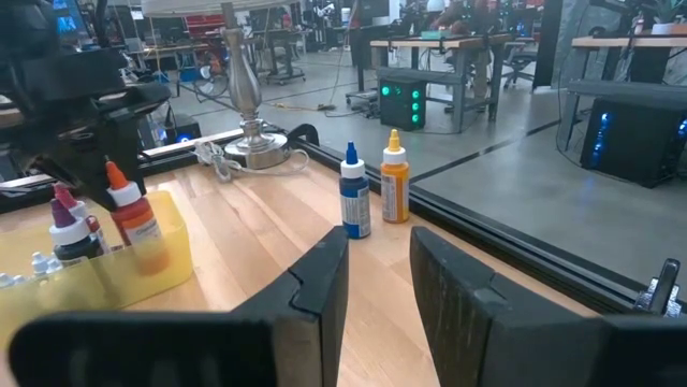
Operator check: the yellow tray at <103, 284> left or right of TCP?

Left

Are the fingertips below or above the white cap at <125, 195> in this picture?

Below

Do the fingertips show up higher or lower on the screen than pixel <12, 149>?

Lower

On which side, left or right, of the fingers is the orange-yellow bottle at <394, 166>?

Right

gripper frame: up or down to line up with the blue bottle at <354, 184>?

Down

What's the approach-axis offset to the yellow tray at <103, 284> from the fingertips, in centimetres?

17.8 cm

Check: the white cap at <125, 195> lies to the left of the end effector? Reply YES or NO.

YES

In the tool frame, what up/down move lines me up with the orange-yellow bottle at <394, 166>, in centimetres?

Down by 6.3 cm

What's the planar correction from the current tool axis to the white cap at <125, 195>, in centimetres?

Left by 21.5 cm; down by 6.0 cm

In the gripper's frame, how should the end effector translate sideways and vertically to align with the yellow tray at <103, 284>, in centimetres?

Left by 23.6 cm; down by 13.9 cm

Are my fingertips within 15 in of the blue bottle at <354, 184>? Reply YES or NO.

YES

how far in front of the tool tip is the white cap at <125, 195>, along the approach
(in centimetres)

20.8 cm

